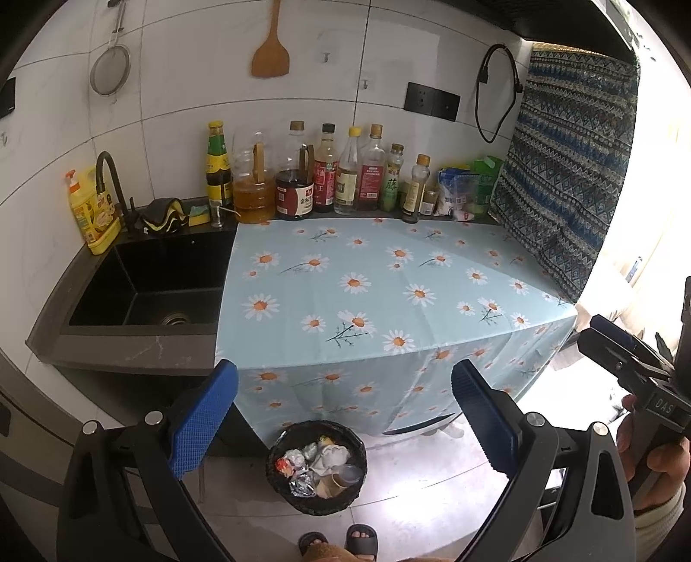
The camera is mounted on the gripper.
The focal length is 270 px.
Between the spot at pixel (x=333, y=518) and the spot at pixel (x=210, y=271), the object deeper in the scene is the spot at pixel (x=333, y=518).
Of the two, the spot at pixel (x=171, y=153) and the spot at pixel (x=507, y=168), the farther is the spot at pixel (x=507, y=168).
Measured from the camera, the spot at pixel (x=166, y=163) is 56.5 cm away.
Of the spot at pixel (x=347, y=425) and the spot at pixel (x=497, y=353), the one sitting further away is the spot at pixel (x=347, y=425).
Taking depth into account, the spot at pixel (x=497, y=353) and the spot at pixel (x=333, y=518) are 92.3 cm apart.
